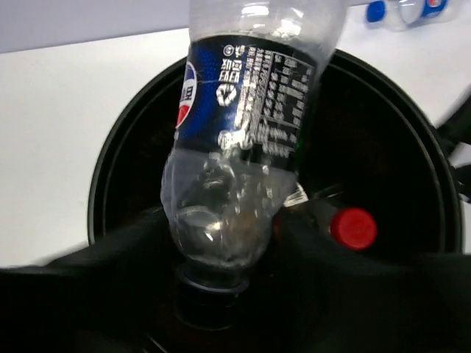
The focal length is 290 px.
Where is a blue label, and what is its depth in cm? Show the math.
Pixel: (246, 98)
Edges: (236, 148), (258, 38)
Span in pixels = sqrt((258 - 236)^2 + (148 - 38)^2) = 112 px
Actual span ≈ 4.6 cm
Depth = focal length * actual span / span in pixels = 290 * 4.6 / 112 = 11.9 cm
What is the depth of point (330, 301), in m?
0.061
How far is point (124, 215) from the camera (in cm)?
21.0
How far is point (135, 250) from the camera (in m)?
0.094
